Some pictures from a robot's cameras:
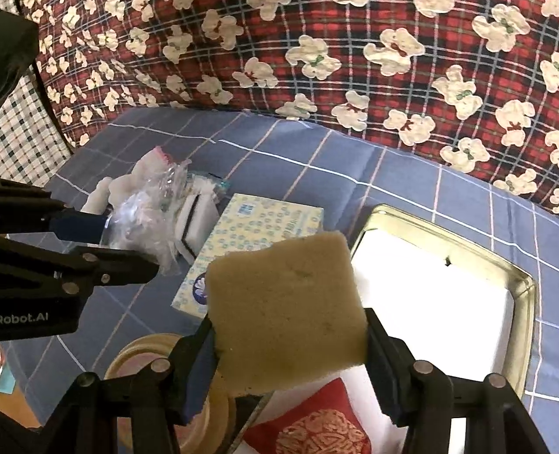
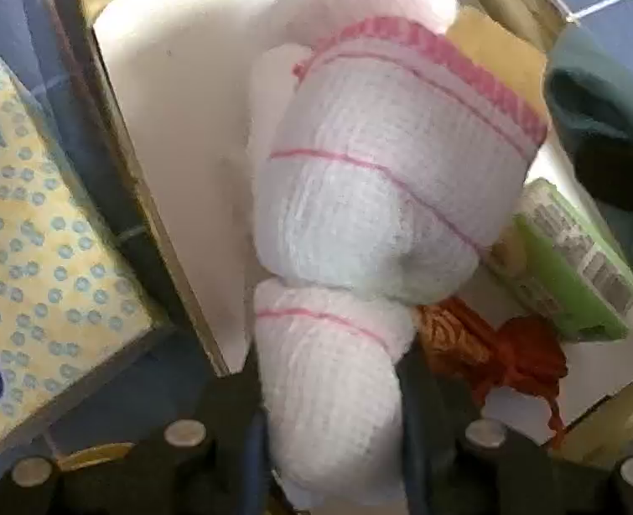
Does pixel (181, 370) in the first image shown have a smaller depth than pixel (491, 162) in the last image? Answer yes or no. yes
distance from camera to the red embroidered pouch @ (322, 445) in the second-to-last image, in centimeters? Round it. 13 cm
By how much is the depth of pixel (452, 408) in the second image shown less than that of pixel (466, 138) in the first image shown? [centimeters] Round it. 22 cm
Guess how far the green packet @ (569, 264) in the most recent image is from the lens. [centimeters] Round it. 17 cm
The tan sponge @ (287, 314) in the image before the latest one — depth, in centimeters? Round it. 10 cm
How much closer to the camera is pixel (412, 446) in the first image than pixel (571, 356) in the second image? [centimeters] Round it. 17 cm
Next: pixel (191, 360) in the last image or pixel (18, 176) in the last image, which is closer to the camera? pixel (18, 176) in the last image
